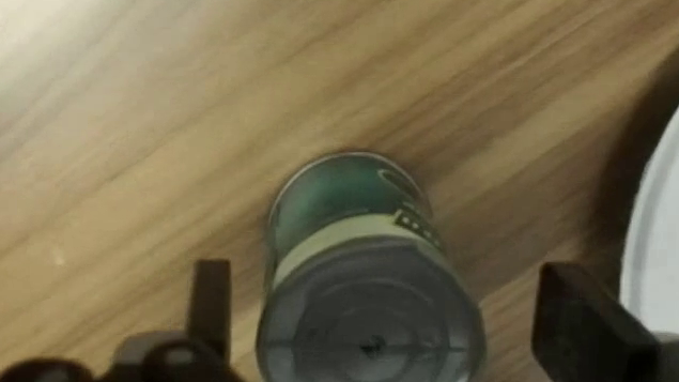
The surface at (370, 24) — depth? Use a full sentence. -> From where the picture was taken, the surface at (370, 24) is about 0.199 m away.
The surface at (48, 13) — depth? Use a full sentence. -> From where the picture was taken, the surface at (48, 13) is about 0.193 m away.
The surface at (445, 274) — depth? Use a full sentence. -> From where the picture was taken, the surface at (445, 274) is about 0.153 m away.
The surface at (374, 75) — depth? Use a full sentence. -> From where the picture was taken, the surface at (374, 75) is about 0.203 m away.
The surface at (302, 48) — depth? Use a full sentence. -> From where the picture was taken, the surface at (302, 48) is about 0.199 m away.
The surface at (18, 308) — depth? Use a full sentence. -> From where the picture was taken, the surface at (18, 308) is about 0.218 m away.
